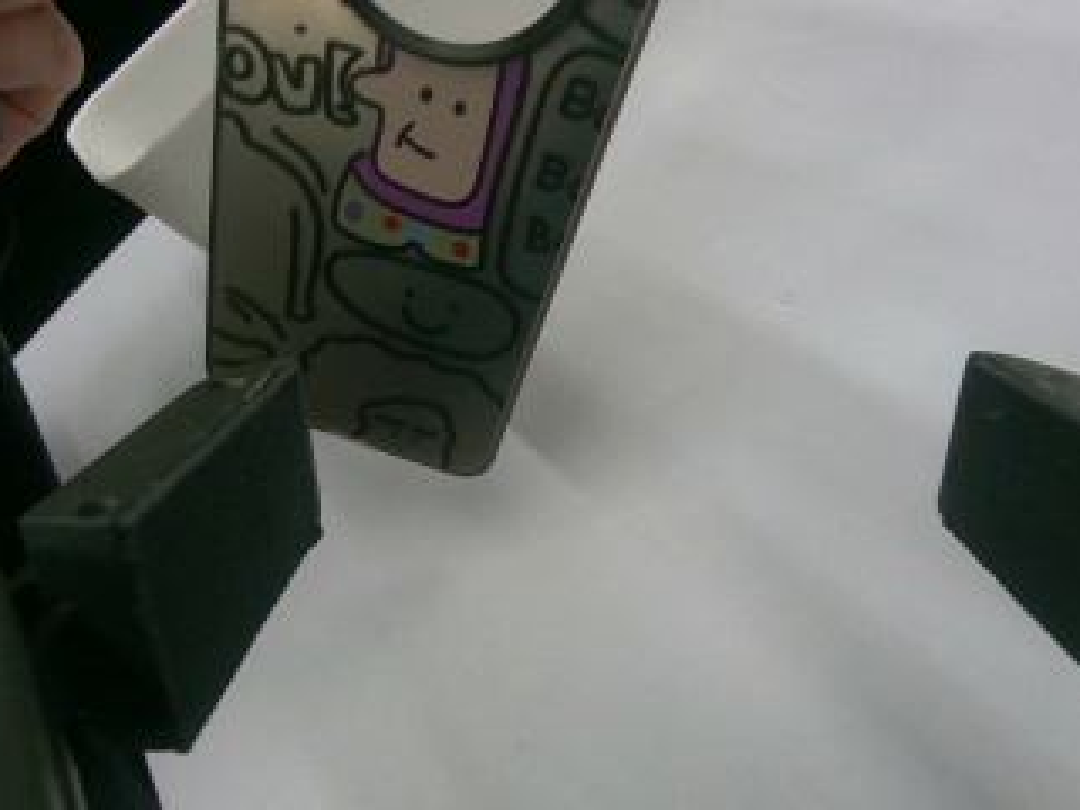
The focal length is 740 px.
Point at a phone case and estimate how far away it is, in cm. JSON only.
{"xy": [410, 143], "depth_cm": 14.8}
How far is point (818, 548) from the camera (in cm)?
17.9
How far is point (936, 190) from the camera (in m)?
0.213
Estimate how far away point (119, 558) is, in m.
0.062
